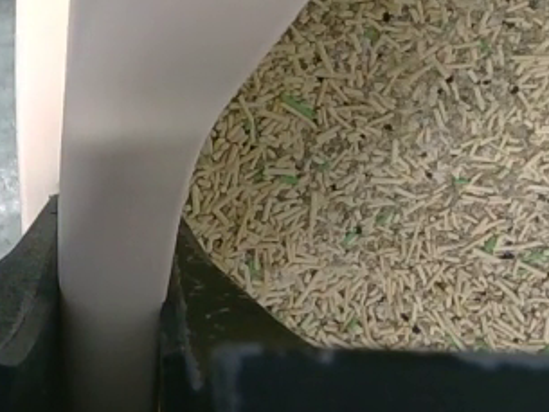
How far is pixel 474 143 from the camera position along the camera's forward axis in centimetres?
24.0

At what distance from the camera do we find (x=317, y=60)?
0.709 feet

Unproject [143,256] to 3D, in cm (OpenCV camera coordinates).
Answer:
(-1.8, 0.7, 9.8)

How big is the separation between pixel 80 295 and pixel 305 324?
0.156 metres

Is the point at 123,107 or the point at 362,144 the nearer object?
the point at 123,107

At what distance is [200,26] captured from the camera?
0.271ft

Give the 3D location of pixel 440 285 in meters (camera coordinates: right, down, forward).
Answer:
(0.055, 0.026, 0.257)

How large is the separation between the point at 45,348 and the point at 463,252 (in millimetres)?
195

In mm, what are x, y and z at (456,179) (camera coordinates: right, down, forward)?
(58, -10, 244)

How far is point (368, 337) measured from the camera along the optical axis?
0.840ft

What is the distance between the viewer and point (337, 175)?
0.233m

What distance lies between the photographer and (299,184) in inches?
9.04

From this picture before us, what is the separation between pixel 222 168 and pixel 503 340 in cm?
12.2

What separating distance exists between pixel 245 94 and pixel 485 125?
80mm

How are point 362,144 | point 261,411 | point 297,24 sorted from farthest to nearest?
point 362,144 > point 297,24 > point 261,411

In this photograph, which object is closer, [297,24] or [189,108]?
[189,108]

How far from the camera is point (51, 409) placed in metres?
0.086

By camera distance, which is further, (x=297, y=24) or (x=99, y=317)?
(x=297, y=24)

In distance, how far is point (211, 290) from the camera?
9.7cm

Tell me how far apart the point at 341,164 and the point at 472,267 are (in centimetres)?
6.2

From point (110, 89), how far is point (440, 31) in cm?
15.7

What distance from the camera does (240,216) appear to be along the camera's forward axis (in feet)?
0.744

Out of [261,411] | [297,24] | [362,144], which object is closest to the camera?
[261,411]
